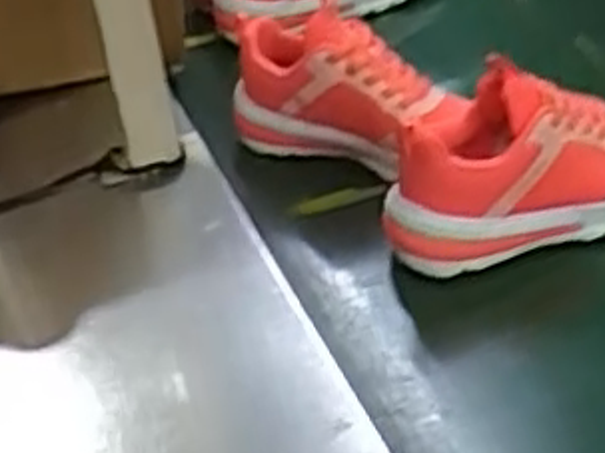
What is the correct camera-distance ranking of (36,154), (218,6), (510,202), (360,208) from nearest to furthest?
(510,202), (360,208), (36,154), (218,6)

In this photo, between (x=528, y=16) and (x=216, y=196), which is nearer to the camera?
(x=216, y=196)

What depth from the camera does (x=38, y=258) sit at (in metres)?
0.930

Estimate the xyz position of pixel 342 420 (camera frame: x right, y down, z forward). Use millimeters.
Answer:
(24, 116, 692)

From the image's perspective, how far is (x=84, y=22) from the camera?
3.381 feet

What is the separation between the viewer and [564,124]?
818 millimetres

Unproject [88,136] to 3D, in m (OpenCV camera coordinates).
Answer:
(-0.193, -0.081, 1.040)

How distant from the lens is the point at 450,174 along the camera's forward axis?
81.0 cm

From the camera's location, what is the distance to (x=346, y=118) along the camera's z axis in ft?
3.067

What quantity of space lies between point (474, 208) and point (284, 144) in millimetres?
216

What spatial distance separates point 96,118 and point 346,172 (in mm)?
249

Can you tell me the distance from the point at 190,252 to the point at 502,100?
26.0 cm

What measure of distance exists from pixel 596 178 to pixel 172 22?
0.442 m

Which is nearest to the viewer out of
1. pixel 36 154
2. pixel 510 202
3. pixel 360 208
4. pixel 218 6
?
pixel 510 202

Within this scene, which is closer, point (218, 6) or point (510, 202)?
point (510, 202)

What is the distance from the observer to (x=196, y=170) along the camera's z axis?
928 mm

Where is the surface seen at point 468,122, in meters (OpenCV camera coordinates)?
(0.120, -0.075, 0.840)

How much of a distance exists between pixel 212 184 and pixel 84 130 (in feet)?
0.679

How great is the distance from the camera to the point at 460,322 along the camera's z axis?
2.813 ft

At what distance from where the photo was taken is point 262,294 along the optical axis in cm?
79.8

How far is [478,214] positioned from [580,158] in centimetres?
8.1

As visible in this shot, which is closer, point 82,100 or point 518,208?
point 518,208

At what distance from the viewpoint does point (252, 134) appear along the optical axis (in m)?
0.993
